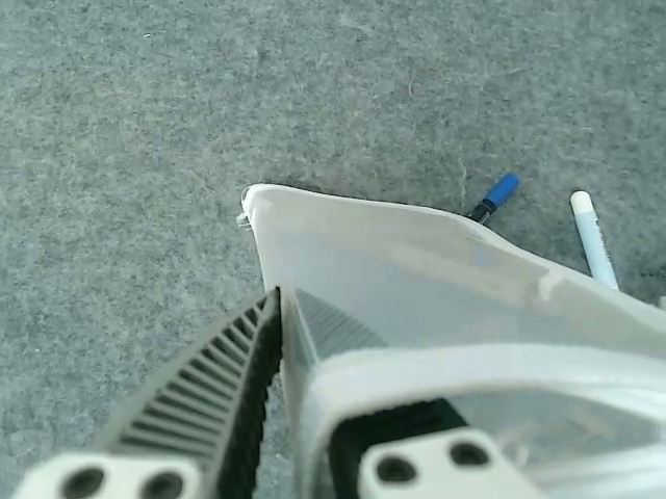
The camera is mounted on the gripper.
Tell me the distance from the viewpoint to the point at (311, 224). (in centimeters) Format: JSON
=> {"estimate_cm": 25.9}
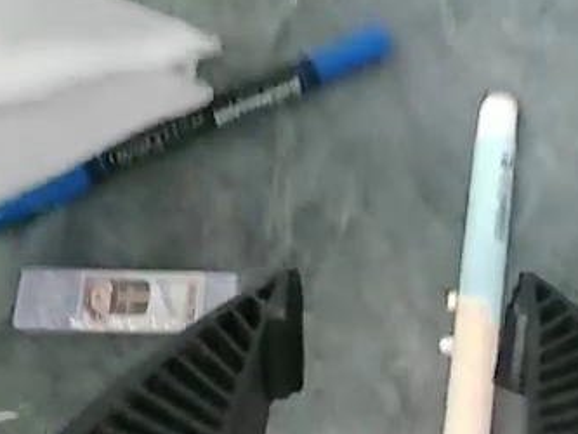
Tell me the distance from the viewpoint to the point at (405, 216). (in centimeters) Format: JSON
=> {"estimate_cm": 23.2}
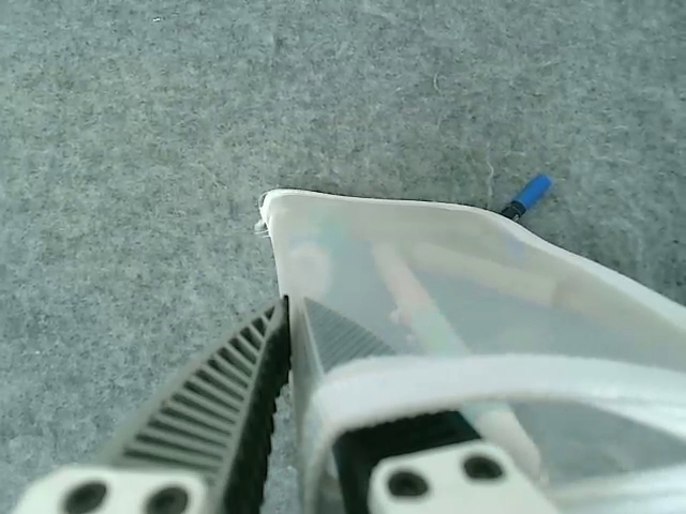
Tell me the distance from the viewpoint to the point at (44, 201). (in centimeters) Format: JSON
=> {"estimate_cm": 27.2}
